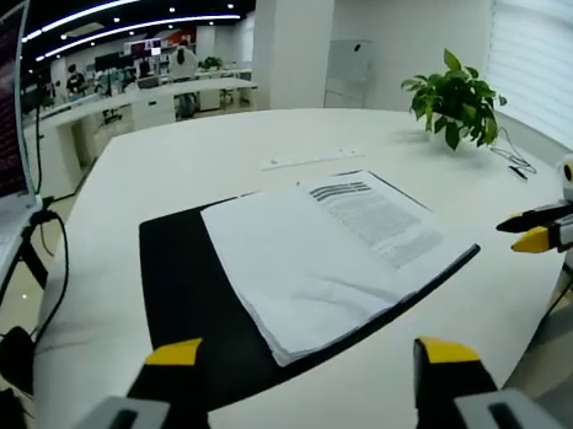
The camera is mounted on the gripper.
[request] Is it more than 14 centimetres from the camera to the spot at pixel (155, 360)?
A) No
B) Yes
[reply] A)
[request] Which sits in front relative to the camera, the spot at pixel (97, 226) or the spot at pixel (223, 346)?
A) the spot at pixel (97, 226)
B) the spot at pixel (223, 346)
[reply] B)
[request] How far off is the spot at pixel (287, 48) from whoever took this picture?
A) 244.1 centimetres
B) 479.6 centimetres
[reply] A)
